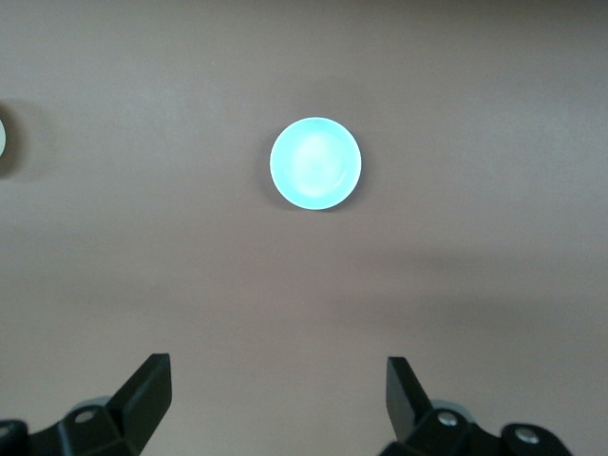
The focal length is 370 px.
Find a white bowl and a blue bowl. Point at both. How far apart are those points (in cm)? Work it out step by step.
White bowl: at (3, 143), depth: about 52.6 cm
Blue bowl: at (315, 161), depth: about 52.2 cm
Offset in the image plane: about 45.2 cm
Depth offset = 52.6 - 52.2 = 0.4 cm
Total distance = sqrt(offset in the image plane^2 + depth offset^2) = sqrt(45.2^2 + 0.4^2) = 45.2 cm
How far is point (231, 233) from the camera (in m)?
0.550
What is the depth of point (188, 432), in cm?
60.7
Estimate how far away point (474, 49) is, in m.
0.499
